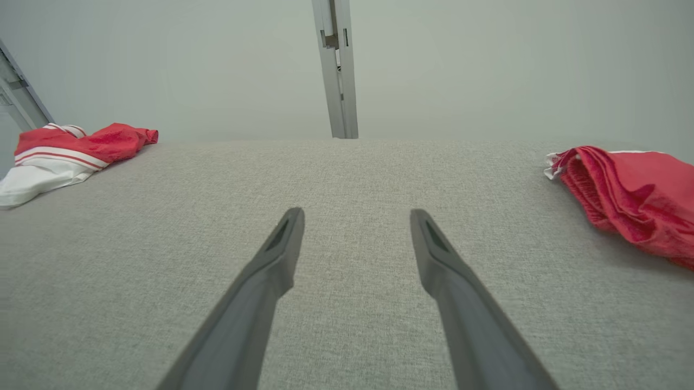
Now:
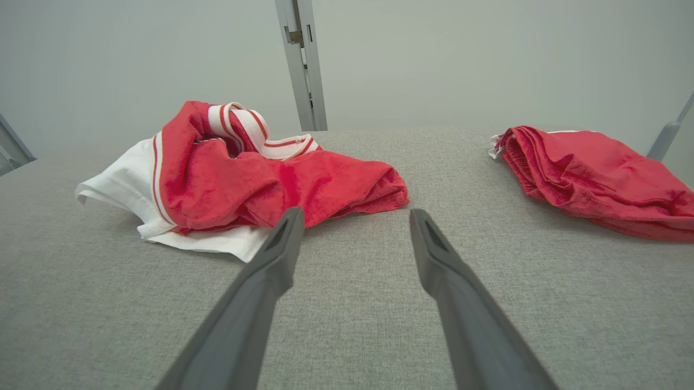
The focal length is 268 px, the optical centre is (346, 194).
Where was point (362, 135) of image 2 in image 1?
[401, 145]
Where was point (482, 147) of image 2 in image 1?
[535, 164]
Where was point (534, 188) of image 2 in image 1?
[604, 219]
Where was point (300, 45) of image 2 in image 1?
[335, 48]
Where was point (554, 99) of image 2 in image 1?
[604, 110]
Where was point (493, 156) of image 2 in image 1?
[550, 176]
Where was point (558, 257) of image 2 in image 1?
[633, 302]
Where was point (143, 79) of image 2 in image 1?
[180, 80]
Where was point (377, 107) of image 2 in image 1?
[410, 113]
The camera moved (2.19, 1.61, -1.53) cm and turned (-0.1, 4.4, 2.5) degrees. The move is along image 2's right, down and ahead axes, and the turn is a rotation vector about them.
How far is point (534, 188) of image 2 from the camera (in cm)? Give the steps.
In image 1: (604, 219)
Lens distortion: too large to triangulate
Estimated depth ≈ 24.7 cm
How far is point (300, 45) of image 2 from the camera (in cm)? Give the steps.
In image 1: (335, 48)
Lens distortion: small
Without the rotation = (335, 48) rotated by (0.1, -4.4, -2.5) degrees = (308, 47)
Parallax in x = 308 − 300 = 8 px, too small to triangulate
Estimated depth ≈ 63.9 cm
